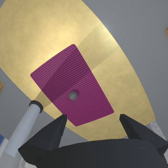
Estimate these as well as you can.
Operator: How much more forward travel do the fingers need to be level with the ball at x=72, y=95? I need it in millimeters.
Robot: 300 mm
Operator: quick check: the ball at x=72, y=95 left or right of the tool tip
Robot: Left
